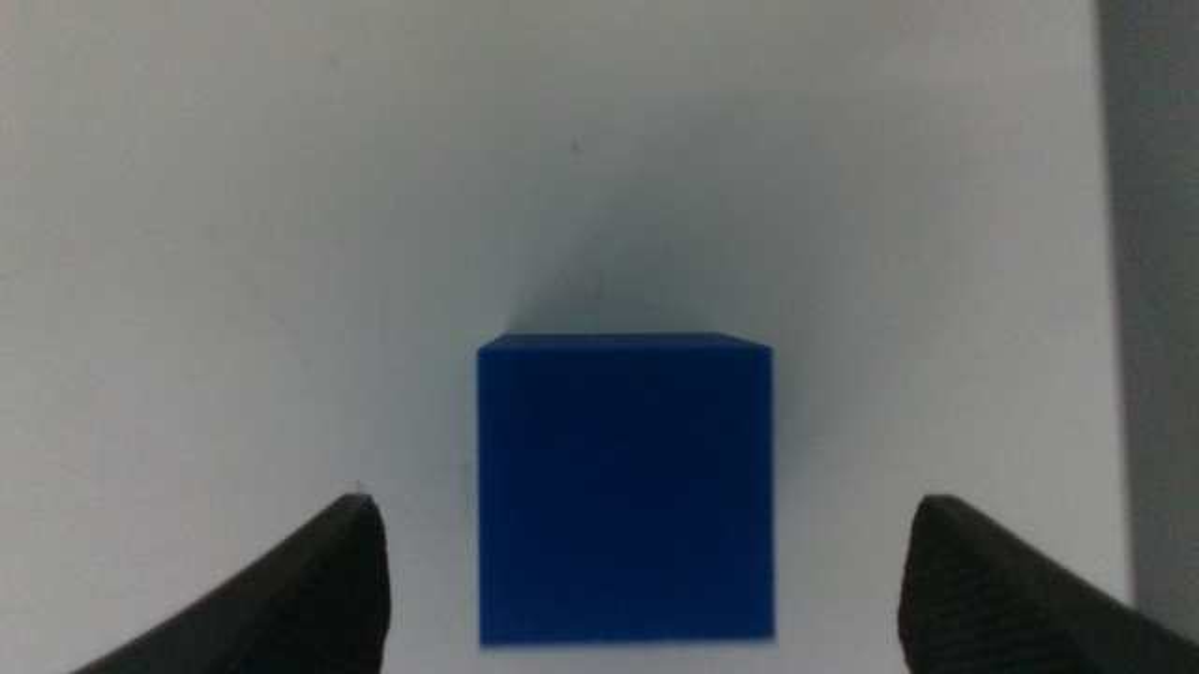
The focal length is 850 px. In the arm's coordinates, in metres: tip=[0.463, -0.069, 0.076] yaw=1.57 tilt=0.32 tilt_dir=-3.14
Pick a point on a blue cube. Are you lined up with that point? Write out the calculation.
Blue cube: pixel (626, 495)
Where the gripper would land: (641, 530)
Gap right in the image ≈ -0.002 m
Gap up in the image ≈ 0.006 m
Image right, in the arm's axes = (cos(yaw), sin(yaw)) = (cos(1.57), sin(1.57)) = (0.001, 1.000)
Image up, in the arm's axes = (-sin(yaw), cos(yaw)) = (-1.000, 0.001)
Move = gap right * image right + gap up * image up = -0.002 * (0.001, 1.000) + 0.006 * (-1.000, 0.001) = (-0.006, -0.002) m
Target = tip + move = (0.463, -0.069) + (-0.006, -0.002) = (0.457, -0.071) m
Distance to move = sqrt((-0.006)^2 + (-0.002)^2) = 0.006 m
Lined up (within 0.02 m)? 0.006 < 0.02, so yes
